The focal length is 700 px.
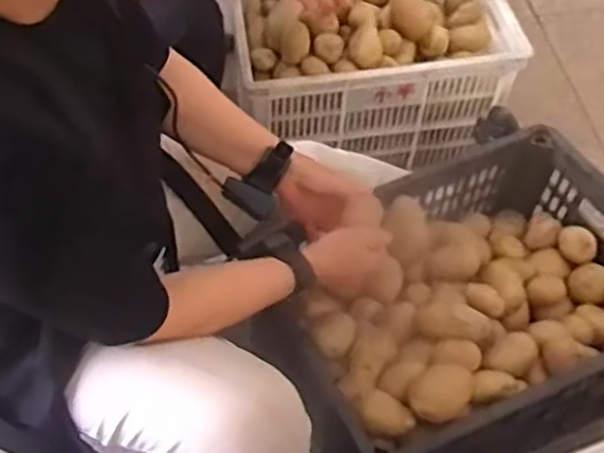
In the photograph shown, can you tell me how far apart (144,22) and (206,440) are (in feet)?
1.514

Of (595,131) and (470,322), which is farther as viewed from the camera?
(595,131)

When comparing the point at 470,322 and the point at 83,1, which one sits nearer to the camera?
the point at 83,1

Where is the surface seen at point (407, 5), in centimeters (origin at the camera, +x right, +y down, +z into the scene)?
(17.5, -37.4, 125.3)

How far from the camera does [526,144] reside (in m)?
1.048

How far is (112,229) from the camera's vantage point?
721mm

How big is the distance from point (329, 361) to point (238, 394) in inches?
10.05

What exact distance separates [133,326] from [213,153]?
0.783ft

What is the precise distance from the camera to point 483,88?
4.115 feet

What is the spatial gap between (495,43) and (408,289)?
22.25 inches

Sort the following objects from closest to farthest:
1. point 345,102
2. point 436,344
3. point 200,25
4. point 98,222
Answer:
point 98,222 → point 436,344 → point 200,25 → point 345,102

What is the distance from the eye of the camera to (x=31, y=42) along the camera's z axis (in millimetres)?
563

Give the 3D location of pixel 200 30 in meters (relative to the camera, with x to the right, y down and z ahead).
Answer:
(-0.151, -0.288, 1.039)

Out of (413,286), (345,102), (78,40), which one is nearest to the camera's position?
(78,40)

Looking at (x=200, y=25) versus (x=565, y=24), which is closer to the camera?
(x=200, y=25)

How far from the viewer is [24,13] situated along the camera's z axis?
1.761ft

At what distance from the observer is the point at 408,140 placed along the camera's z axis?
1311 millimetres

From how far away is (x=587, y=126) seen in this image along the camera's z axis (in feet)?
4.793

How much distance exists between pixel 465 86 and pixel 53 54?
82.1cm

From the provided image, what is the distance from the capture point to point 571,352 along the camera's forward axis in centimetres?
87.9

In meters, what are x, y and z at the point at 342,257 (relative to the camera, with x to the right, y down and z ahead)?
(0.046, 0.038, 0.857)

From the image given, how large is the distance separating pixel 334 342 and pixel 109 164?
0.353 meters

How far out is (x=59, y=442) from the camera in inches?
29.50
